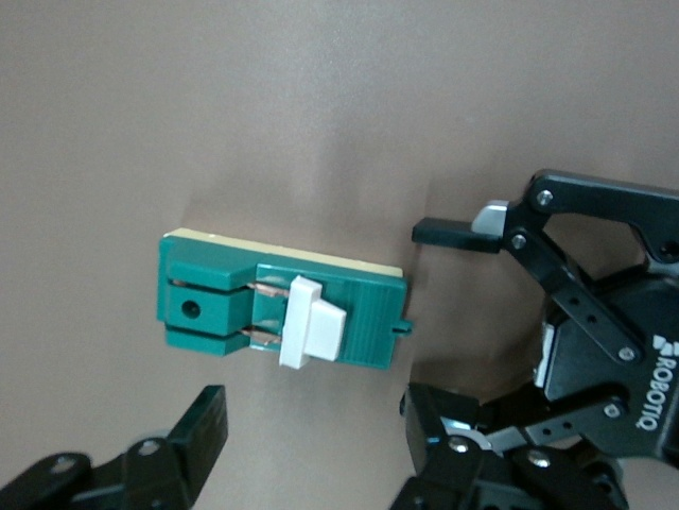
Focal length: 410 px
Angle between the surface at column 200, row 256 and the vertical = 6°
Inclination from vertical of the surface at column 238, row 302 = 25°
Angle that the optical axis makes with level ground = 73°
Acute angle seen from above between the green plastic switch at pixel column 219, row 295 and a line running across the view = 9°
